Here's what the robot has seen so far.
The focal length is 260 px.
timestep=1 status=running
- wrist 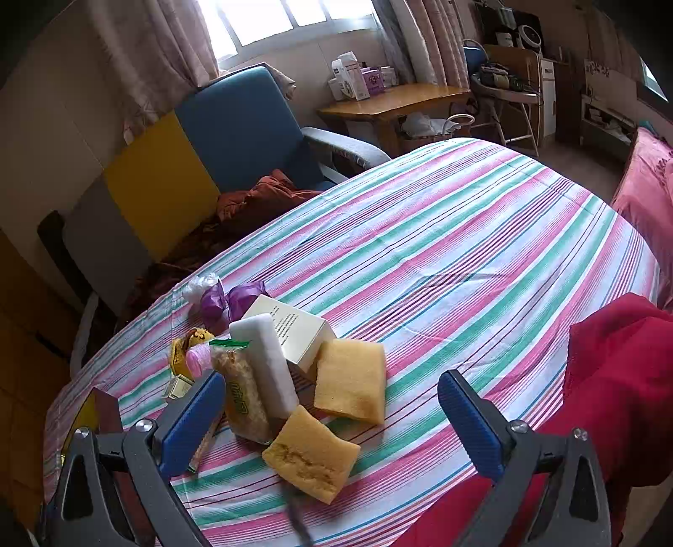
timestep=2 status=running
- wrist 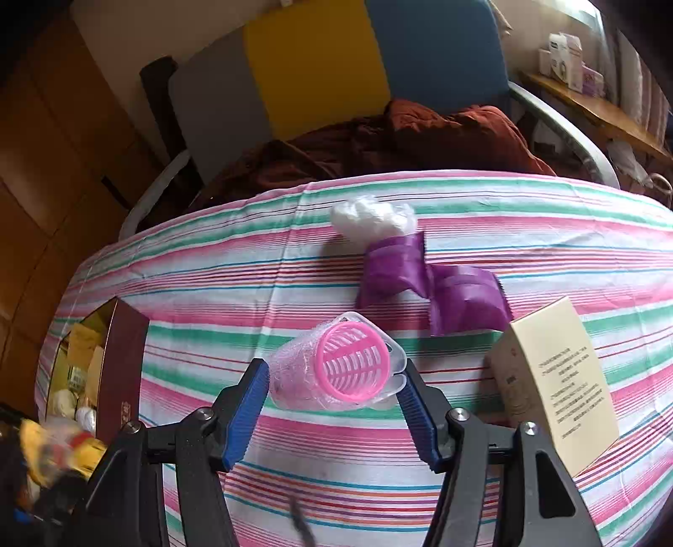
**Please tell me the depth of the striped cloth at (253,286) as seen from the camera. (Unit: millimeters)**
237 millimeters.

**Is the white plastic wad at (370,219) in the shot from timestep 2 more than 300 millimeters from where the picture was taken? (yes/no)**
No.

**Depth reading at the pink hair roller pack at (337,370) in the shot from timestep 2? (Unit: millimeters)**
103 millimeters.

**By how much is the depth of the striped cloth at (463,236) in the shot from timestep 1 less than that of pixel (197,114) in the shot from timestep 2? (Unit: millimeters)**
355 millimeters.

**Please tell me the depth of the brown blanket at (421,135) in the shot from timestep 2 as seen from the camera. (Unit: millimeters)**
341 millimeters.

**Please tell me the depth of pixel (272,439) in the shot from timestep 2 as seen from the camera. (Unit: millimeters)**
157 millimeters.

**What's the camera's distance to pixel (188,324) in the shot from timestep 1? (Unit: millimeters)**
377 millimeters.

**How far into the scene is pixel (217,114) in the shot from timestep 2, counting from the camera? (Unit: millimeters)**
660 millimeters.

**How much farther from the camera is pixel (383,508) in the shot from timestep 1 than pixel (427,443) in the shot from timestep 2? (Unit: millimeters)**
84 millimeters.

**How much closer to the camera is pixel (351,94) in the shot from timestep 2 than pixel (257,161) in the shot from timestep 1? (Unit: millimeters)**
255 millimeters.

